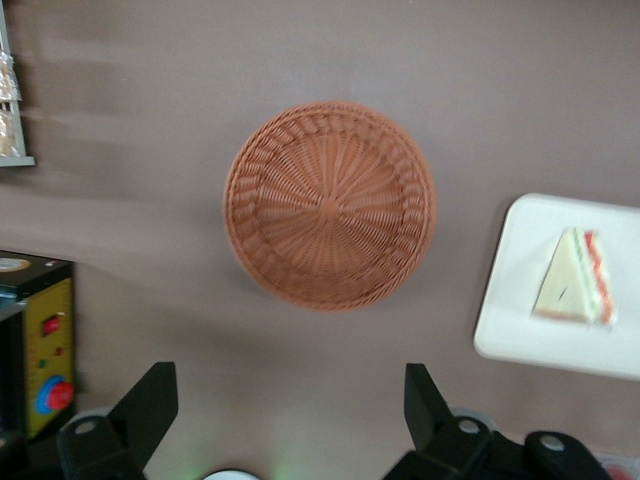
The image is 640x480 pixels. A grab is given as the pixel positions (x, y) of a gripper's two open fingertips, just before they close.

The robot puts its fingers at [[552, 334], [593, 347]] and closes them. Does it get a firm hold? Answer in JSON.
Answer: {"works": false, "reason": "misses"}

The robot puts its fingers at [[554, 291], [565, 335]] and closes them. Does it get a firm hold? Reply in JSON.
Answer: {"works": false, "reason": "misses"}

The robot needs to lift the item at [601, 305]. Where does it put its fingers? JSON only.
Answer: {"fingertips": [[573, 325], [614, 276]]}

